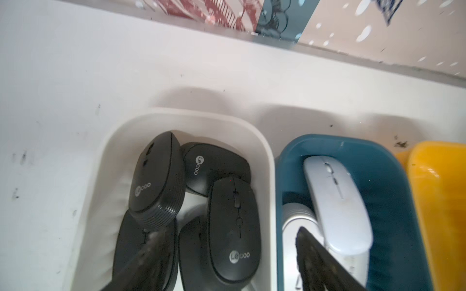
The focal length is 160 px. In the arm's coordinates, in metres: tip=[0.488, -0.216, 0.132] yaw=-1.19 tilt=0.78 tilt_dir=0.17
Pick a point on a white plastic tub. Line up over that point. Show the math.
White plastic tub: pixel (227, 131)
Spot straight below the gripper: (218, 218)
Error right in the image ≈ 0.009 m
Error up in the image ≈ 0.086 m
Image right, in the arm's axes = (cos(yaw), sin(yaw)) = (cos(-1.19), sin(-1.19)) = (0.372, -0.928)
Image up, in the arm's axes = (-sin(yaw), cos(yaw)) = (0.928, 0.372)
Move = error right × image right + error up × image up = 0.009 × (0.372, -0.928) + 0.086 × (0.928, 0.372) = (0.083, 0.024) m
Target = tip + move = (0.488, -0.216) + (0.083, 0.024) = (0.571, -0.192) m
Length of the move = √(0.083² + 0.024²) = 0.086 m
Already lined up (within 0.02 m)? 0.086 ≥ 0.02, so no
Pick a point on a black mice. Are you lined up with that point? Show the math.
Black mice: pixel (157, 185)
Spot straight below the gripper: (218, 218)
Error right in the image ≈ -0.055 m
Error up in the image ≈ 0.029 m
Image right, in the arm's axes = (cos(yaw), sin(yaw)) = (cos(-1.19), sin(-1.19)) = (0.372, -0.928)
Image up, in the arm's axes = (-sin(yaw), cos(yaw)) = (0.928, 0.372)
Move = error right × image right + error up × image up = -0.055 × (0.372, -0.928) + 0.029 × (0.928, 0.372) = (0.006, 0.062) m
Target = tip + move = (0.488, -0.216) + (0.006, 0.062) = (0.494, -0.154) m
Length of the move = √(0.006² + 0.062²) = 0.062 m
Lined up (within 0.02 m)? 0.062 ≥ 0.02, so no
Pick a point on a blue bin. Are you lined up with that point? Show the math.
Blue bin: pixel (398, 267)
Spot straight below the gripper: (218, 218)
Error right in the image ≈ 0.210 m
Error up in the image ≈ -0.055 m
Image right, in the arm's axes = (cos(yaw), sin(yaw)) = (cos(-1.19), sin(-1.19)) = (0.372, -0.928)
Image up, in the arm's axes = (-sin(yaw), cos(yaw)) = (0.928, 0.372)
Move = error right × image right + error up × image up = 0.210 × (0.372, -0.928) + (-0.055) × (0.928, 0.372) = (0.027, -0.215) m
Target = tip + move = (0.488, -0.216) + (0.027, -0.215) = (0.515, -0.431) m
Length of the move = √(0.027² + (-0.215)²) = 0.217 m
Lined up (within 0.02 m)? 0.217 ≥ 0.02, so no
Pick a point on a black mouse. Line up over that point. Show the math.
Black mouse: pixel (230, 233)
Spot straight below the gripper: (218, 218)
Error right in the image ≈ 0.012 m
Error up in the image ≈ -0.011 m
Image right, in the arm's axes = (cos(yaw), sin(yaw)) = (cos(-1.19), sin(-1.19)) = (0.372, -0.928)
Image up, in the arm's axes = (-sin(yaw), cos(yaw)) = (0.928, 0.372)
Move = error right × image right + error up × image up = 0.012 × (0.372, -0.928) + (-0.011) × (0.928, 0.372) = (-0.006, -0.015) m
Target = tip + move = (0.488, -0.216) + (-0.006, -0.015) = (0.482, -0.231) m
Length of the move = √((-0.006)² + (-0.015)²) = 0.016 m
Already lined up (within 0.02 m)? 0.016 < 0.02, so yes
